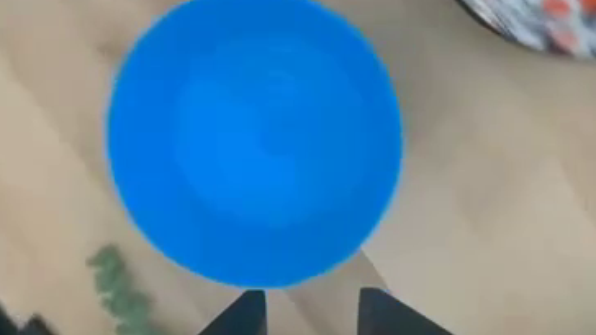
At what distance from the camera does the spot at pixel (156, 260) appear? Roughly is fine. Approximately 28 centimeters.
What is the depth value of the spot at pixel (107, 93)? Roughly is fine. About 26 centimeters.
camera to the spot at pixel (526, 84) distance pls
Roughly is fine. The camera is 24 centimeters from the spot at pixel (526, 84).
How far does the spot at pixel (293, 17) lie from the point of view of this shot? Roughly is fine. 22 centimeters from the camera.
